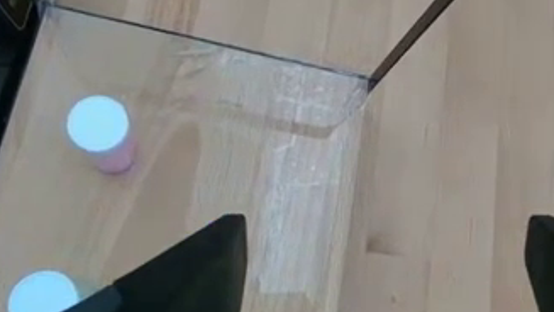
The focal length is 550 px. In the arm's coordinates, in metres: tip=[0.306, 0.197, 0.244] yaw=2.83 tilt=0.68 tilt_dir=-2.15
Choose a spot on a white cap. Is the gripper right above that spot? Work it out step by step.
White cap: at (99, 124)
Where the gripper would land: (268, 294)
Offset right in the image ≈ -0.085 m
Offset up in the image ≈ 0.069 m
Image right, in the arm's axes = (cos(yaw), sin(yaw)) = (cos(2.83), sin(2.83)) = (-0.952, 0.307)
Image up, in the arm's axes = (-sin(yaw), cos(yaw)) = (-0.307, -0.952)
Move = offset right × image right + offset up × image up = -0.085 × (-0.952, 0.307) + 0.069 × (-0.307, -0.952) = (0.060, -0.092) m
New position = tip + move = (0.306, 0.197) + (0.060, -0.092) = (0.366, 0.105) m
Length of the move = √(0.060² + (-0.092)²) = 0.110 m
Lined up (within 0.02 m)? 0.110 ≥ 0.02, so no
